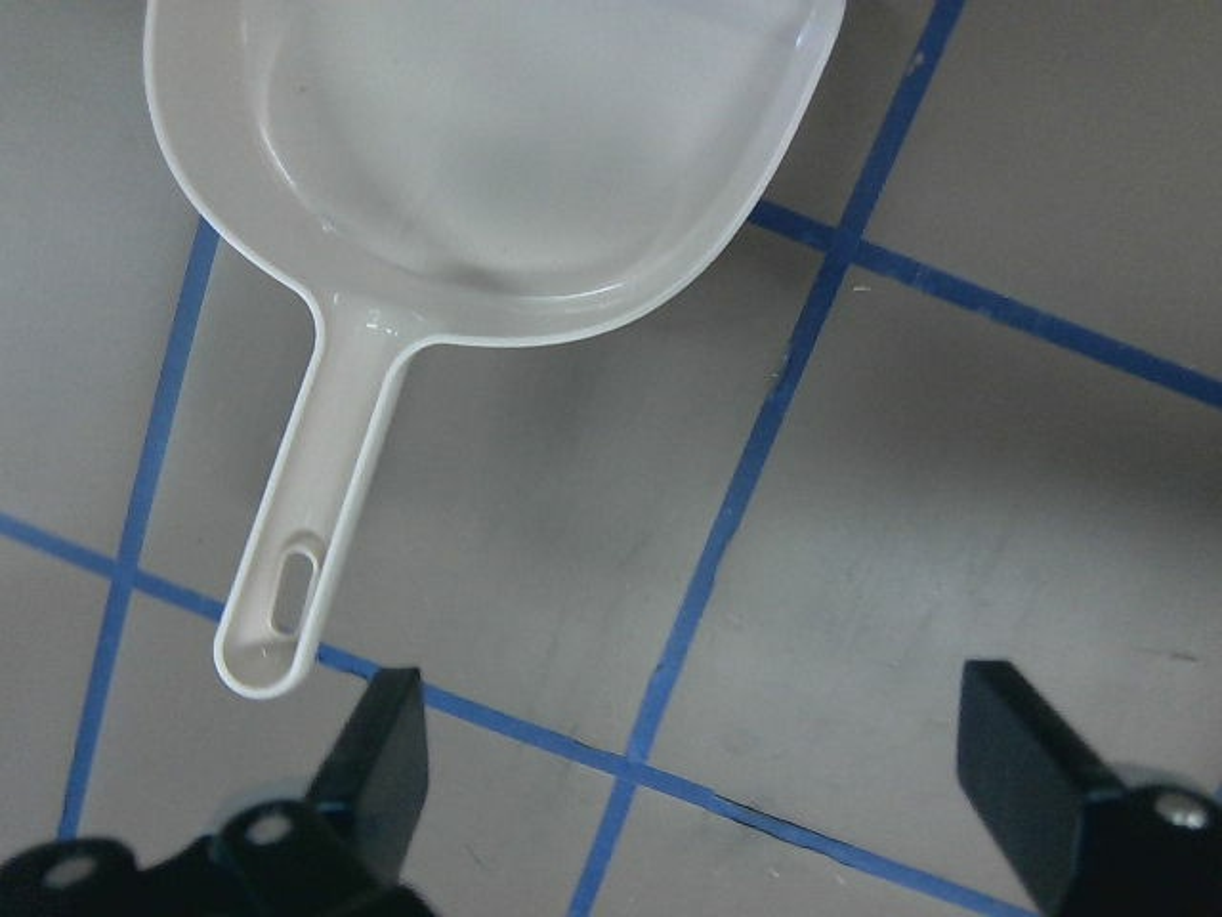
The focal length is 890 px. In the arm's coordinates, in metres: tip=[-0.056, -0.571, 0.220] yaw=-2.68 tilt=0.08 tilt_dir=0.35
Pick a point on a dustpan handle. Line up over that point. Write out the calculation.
Dustpan handle: pixel (260, 619)
Going straight down, the gripper lands at: (708, 452)
Gap right in the image ≈ -0.149 m
Gap up in the image ≈ -0.042 m
Image right, in the arm's axes = (cos(yaw), sin(yaw)) = (cos(-2.68), sin(-2.68)) = (-0.895, -0.445)
Image up, in the arm's axes = (-sin(yaw), cos(yaw)) = (0.445, -0.895)
Move = gap right × image right + gap up × image up = -0.149 × (-0.895, -0.445) + (-0.042) × (0.445, -0.895) = (0.115, 0.104) m
Goal = tip + move = (-0.056, -0.571) + (0.115, 0.104) = (0.059, -0.467) m
Length of the move = √(0.115² + 0.104²) = 0.155 m
Lined up already (within 0.02 m)? 0.155 ≥ 0.02, so no
